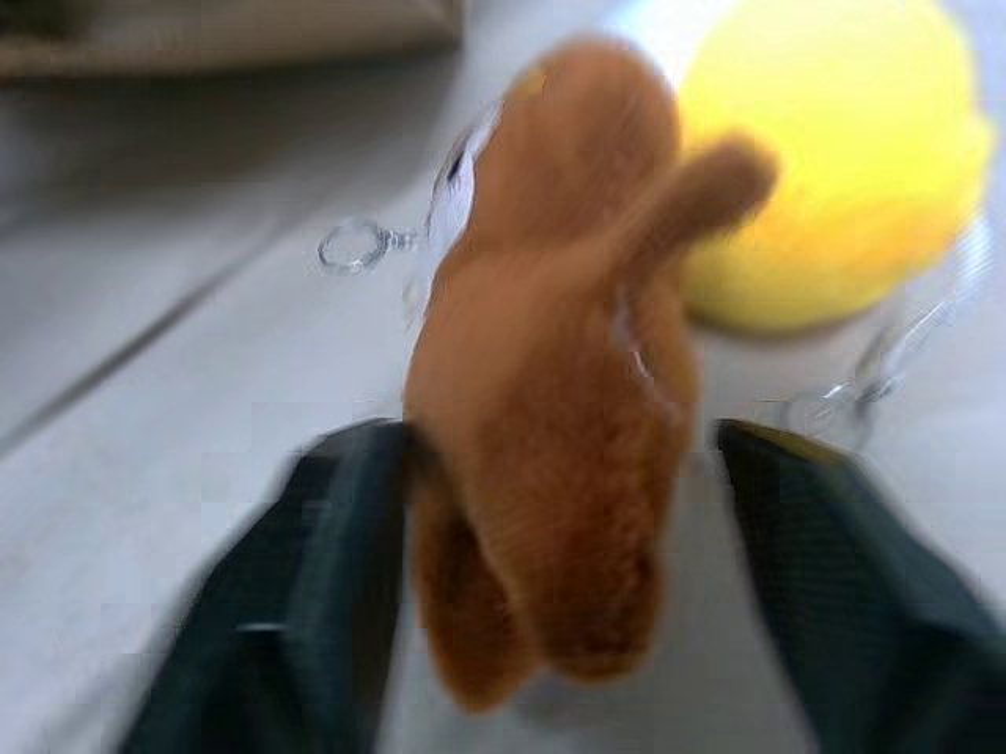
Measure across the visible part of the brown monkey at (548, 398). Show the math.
Real size ≈ 10.2 cm
Edges: (465, 707), (641, 56)
Size in pixels = √((641 - 465)² + (707 - 56)²) = 674 px
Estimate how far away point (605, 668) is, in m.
0.07
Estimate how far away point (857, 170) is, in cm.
10.1
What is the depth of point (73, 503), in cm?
13.0
